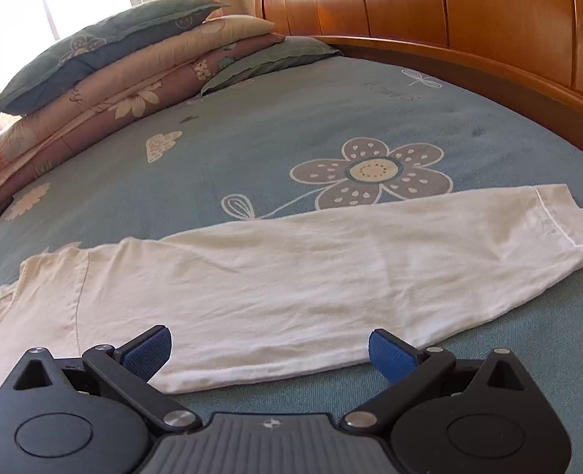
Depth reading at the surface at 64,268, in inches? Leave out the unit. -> 10.4
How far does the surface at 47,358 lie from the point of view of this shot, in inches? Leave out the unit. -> 2.5
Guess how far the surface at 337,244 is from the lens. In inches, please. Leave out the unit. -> 8.6
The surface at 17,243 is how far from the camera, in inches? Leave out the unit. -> 14.6
